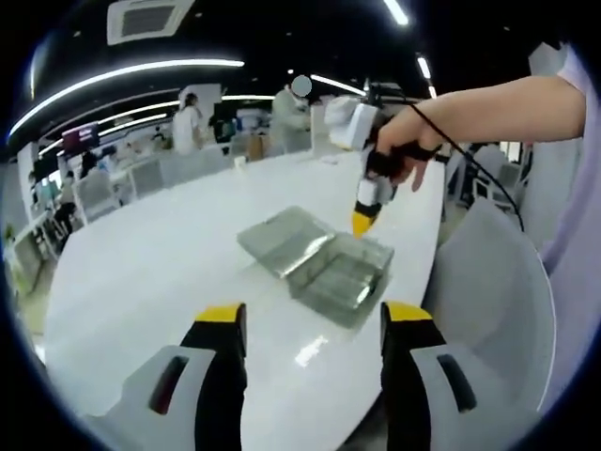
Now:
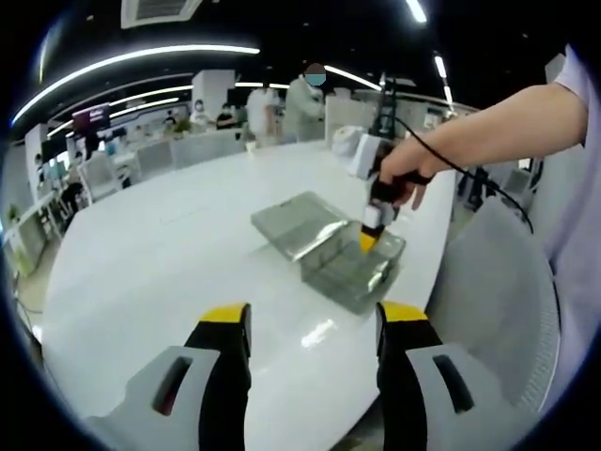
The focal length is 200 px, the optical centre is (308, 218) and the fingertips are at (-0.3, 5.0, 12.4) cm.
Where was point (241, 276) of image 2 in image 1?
[231, 295]
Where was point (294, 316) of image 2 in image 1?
[285, 332]
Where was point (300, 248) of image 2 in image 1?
[287, 265]
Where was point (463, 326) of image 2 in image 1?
[458, 332]
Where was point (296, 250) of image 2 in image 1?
[284, 267]
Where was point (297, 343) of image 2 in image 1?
[290, 358]
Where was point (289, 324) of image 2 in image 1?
[281, 339]
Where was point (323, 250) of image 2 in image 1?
[311, 265]
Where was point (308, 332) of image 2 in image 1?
[300, 347]
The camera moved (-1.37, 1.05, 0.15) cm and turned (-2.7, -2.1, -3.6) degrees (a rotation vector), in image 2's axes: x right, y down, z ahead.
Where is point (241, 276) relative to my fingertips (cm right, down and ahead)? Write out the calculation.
Match in image 1: (231, 295)
Lens distortion: too large to triangulate
Estimated depth ≈ 31.2 cm
Right of the camera ≈ -11.1 cm
Down from the camera ≈ 9.7 cm
From the fingertips = (right, down, depth) - fingertips = (-11.1, 9.7, 31.2) - (-0.3, 5.0, 12.4) = (-10.8, 4.7, 18.8) cm
Between the fingers? no
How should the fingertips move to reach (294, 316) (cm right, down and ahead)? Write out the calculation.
Match in image 1: (285, 332)
Lens distortion: too large to triangulate
Estimated depth ≈ 25.2 cm
Right of the camera ≈ -1.9 cm
Down from the camera ≈ 13.4 cm
From the fingertips = (right, down, depth) - fingertips = (-1.9, 13.4, 25.2) - (-0.3, 5.0, 12.4) = (-1.6, 8.4, 12.8) cm
Between the fingers? no
